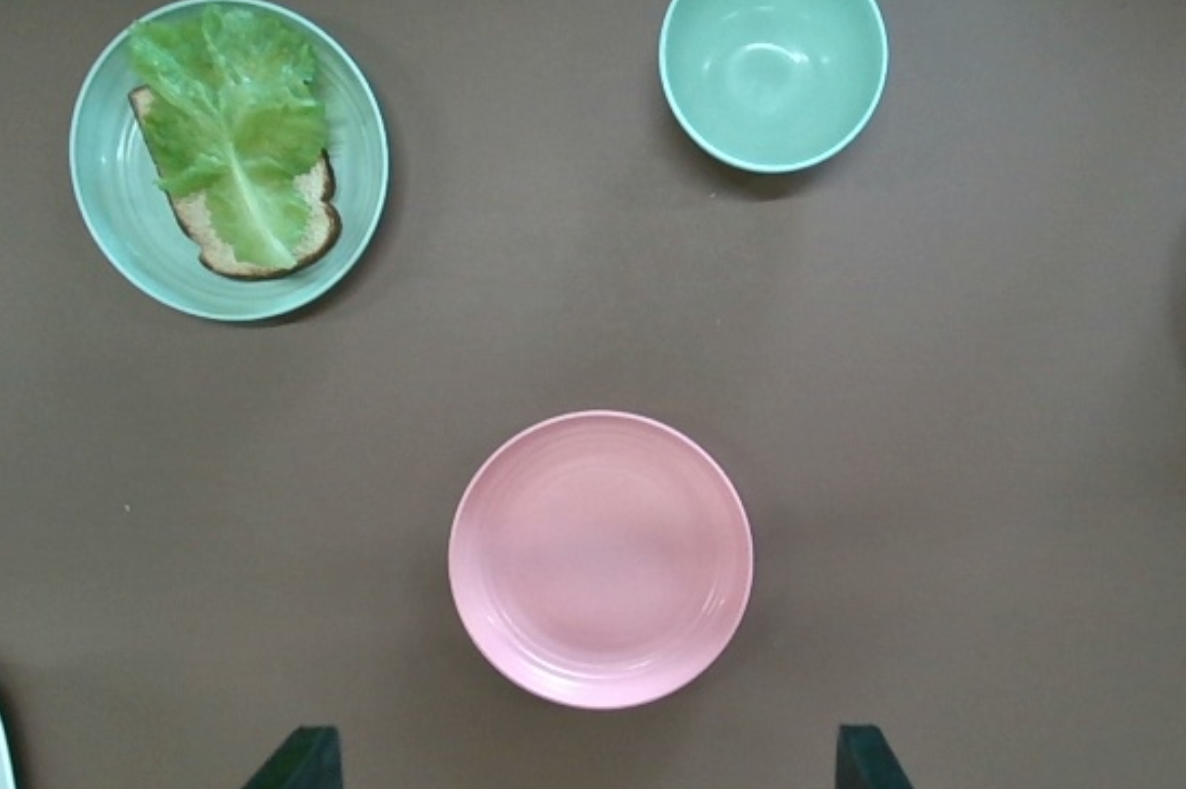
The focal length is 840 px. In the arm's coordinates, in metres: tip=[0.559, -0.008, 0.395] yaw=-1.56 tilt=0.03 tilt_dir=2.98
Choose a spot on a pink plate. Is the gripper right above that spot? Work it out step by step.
Pink plate: at (601, 542)
Spot straight below the gripper: (632, 454)
Offset right in the picture ≈ -0.022 m
Offset up in the picture ≈ -0.060 m
Picture right, in the arm's axes = (cos(yaw), sin(yaw)) = (cos(-1.56), sin(-1.56)) = (0.011, -1.000)
Picture up, in the arm's axes = (-sin(yaw), cos(yaw)) = (1.000, 0.011)
Move = offset right × picture right + offset up × picture up = -0.022 × (0.011, -1.000) + (-0.060) × (1.000, 0.011) = (-0.060, 0.021) m
Goal = tip + move = (0.559, -0.008) + (-0.060, 0.021) = (0.499, 0.013) m
Length of the move = √((-0.060)² + 0.021²) = 0.064 m
Lined up (within 0.02 m)? 0.064 ≥ 0.02, so no
